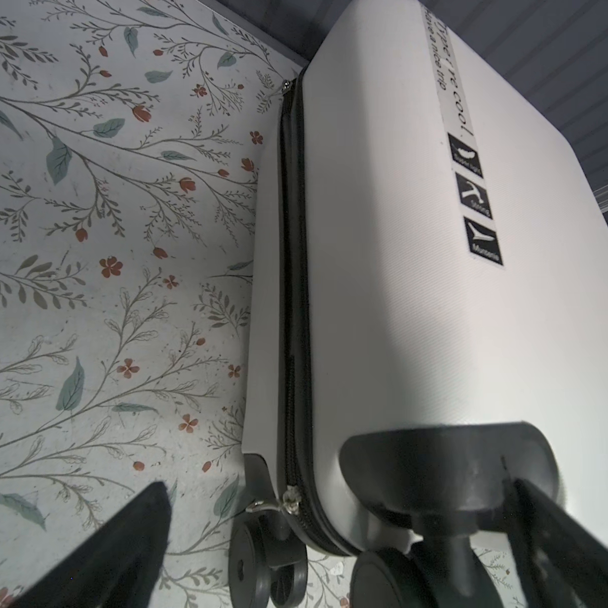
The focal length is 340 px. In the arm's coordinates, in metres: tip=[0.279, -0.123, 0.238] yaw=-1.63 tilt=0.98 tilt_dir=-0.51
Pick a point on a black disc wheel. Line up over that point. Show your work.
Black disc wheel: pixel (251, 577)
Going straight down, the gripper lands at: (178, 469)
Gap right in the picture: about 0.039 m
Gap up in the picture: about -0.058 m
Picture right, in the arm's axes = (cos(yaw), sin(yaw)) = (cos(-1.63), sin(-1.63)) = (-0.059, -0.998)
Picture up, in the arm's axes = (-sin(yaw), cos(yaw)) = (0.998, -0.059)
Move = gap right * picture right + gap up * picture up = 0.039 * (-0.059, -0.998) + (-0.058) * (0.998, -0.059) = (-0.060, -0.035) m
Goal = tip + move = (0.279, -0.123) + (-0.060, -0.035) = (0.219, -0.158) m
Length of the move = sqrt((-0.060)^2 + (-0.035)^2) = 0.069 m
Lined up before the move (within 0.02 m)? 0.069 >= 0.02, so no
